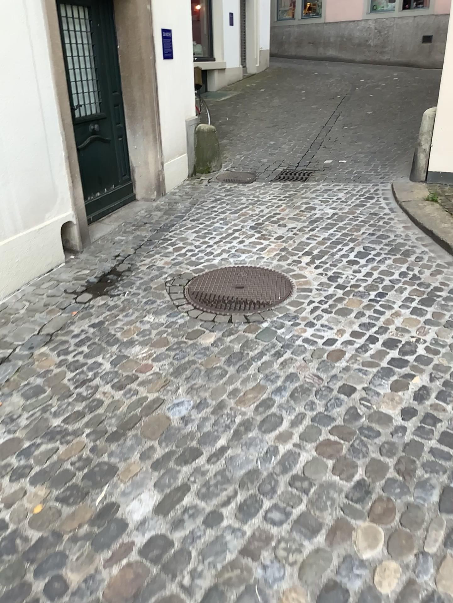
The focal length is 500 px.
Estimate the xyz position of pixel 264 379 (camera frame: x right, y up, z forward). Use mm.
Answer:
(185, -404, 2398)

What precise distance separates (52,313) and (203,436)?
1.49m

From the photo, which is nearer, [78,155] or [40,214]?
[40,214]

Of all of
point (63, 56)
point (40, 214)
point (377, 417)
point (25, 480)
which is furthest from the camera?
point (63, 56)

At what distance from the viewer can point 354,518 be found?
167cm

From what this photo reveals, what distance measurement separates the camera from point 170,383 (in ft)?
7.87

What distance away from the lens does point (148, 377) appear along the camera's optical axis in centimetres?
246

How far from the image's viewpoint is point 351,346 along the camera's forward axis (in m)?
2.61

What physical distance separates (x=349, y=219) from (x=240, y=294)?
1706mm

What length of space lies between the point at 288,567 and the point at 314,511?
23 cm

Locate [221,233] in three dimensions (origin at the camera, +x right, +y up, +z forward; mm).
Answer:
(-32, 527, 4270)

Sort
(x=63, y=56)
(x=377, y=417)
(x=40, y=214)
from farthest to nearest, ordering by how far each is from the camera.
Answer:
1. (x=63, y=56)
2. (x=40, y=214)
3. (x=377, y=417)

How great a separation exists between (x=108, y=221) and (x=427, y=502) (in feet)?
12.1

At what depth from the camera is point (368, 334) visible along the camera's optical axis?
8.89 ft

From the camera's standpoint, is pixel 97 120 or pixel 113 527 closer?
pixel 113 527

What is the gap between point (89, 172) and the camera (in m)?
4.53

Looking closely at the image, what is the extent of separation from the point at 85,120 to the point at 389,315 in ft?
10.4

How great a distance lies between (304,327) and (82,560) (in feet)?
5.46

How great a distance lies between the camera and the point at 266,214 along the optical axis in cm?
467

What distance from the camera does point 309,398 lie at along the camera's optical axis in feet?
7.38

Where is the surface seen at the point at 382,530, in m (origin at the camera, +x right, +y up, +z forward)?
(0.51, -0.76, 1.62)

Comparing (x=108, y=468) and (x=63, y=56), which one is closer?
(x=108, y=468)

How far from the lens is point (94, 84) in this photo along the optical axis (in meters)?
4.44
